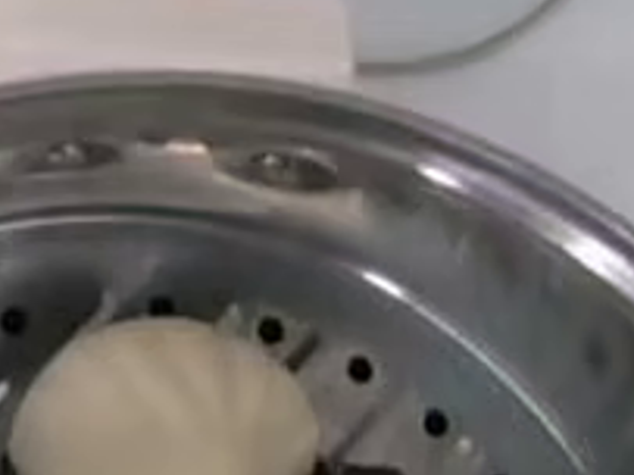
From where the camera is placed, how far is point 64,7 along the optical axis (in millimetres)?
230

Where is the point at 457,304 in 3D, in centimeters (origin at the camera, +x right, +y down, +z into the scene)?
(3.1, 1.6, 25.1)

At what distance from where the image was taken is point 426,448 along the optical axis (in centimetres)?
26.4

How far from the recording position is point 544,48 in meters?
0.482

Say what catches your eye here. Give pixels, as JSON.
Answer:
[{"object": "baozi", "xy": [160, 445]}]

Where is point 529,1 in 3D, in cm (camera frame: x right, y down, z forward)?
(9.0, -10.4, 48.1)

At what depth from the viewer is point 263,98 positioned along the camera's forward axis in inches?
7.43

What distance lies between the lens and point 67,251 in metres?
0.229

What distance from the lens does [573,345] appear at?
0.774ft

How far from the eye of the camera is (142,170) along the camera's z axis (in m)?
0.210

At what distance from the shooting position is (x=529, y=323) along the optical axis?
0.239m
